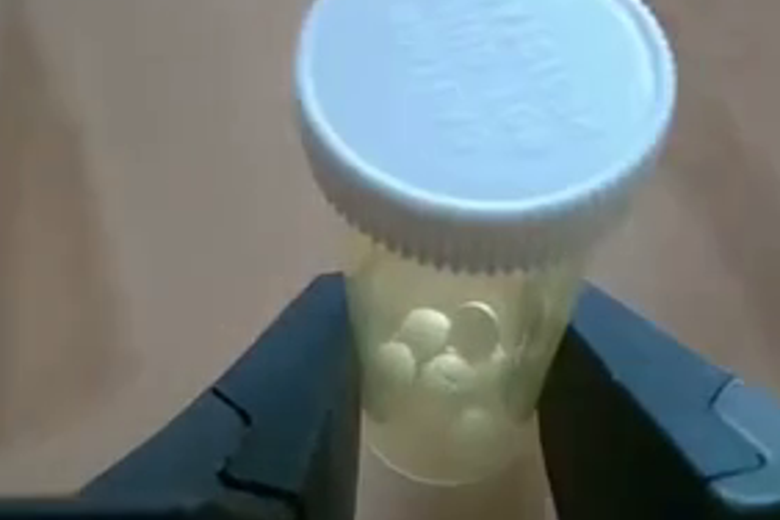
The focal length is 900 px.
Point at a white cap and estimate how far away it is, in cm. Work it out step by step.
Position in the image: (485, 53)
Edges: (297, 100), (673, 100)
Span in the image = 673 - 297 = 376 px
Physical span ≈ 2.5 cm
Distance from the camera = focal length * physical span / span in the image = 900 * 2.5 / 376 = 6.0 cm
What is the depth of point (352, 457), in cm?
9.0
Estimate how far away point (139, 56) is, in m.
0.173
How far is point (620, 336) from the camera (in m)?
0.086
